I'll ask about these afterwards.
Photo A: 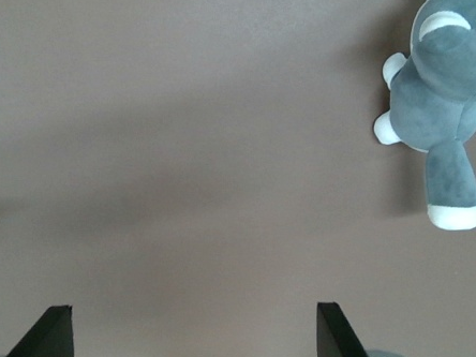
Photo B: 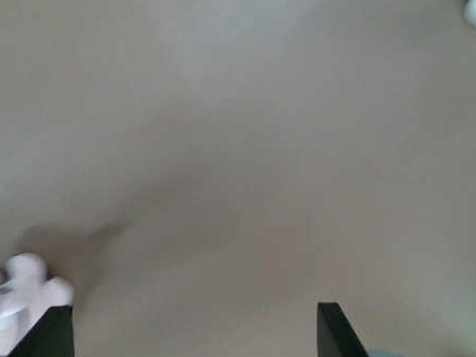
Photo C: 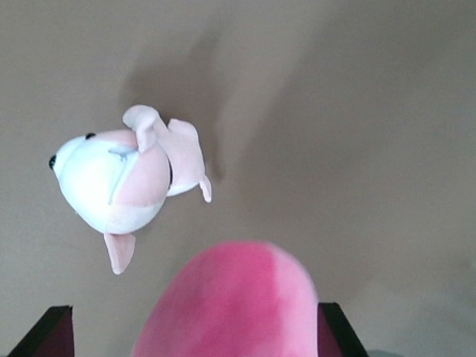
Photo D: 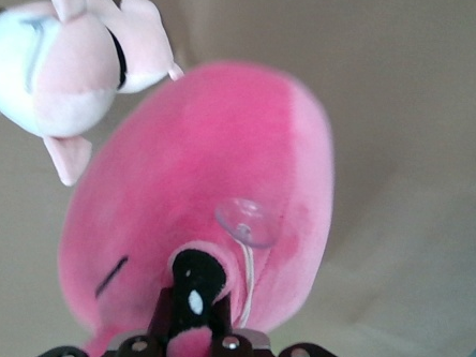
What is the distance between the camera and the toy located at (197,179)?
approximately 0.195 metres

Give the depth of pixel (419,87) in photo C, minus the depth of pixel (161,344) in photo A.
-0.092 metres

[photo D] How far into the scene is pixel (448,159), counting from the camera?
approximately 0.526 metres

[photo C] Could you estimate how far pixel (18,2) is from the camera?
approximately 0.453 metres

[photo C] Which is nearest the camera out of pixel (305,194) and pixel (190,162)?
pixel (190,162)

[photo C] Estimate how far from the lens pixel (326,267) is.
approximately 0.626 metres

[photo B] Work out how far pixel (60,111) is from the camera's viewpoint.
approximately 0.508 metres

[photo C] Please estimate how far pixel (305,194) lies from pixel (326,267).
approximately 0.127 metres

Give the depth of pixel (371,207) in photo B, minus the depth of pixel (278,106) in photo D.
0.384 metres

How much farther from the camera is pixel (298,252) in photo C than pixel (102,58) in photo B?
0.118 metres

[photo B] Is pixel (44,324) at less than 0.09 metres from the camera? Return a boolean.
false

